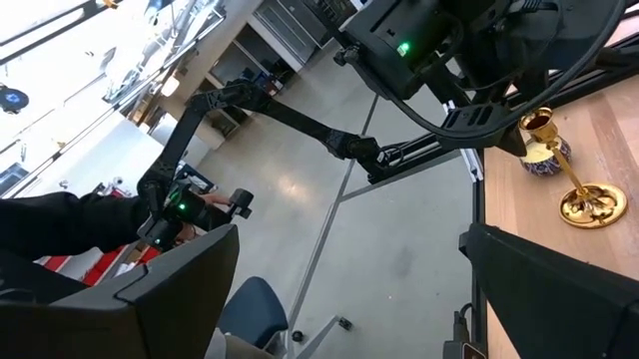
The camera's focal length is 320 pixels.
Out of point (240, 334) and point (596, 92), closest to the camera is point (596, 92).
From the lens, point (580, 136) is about 1.6 feet away.
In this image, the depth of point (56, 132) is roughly 14.7 feet.
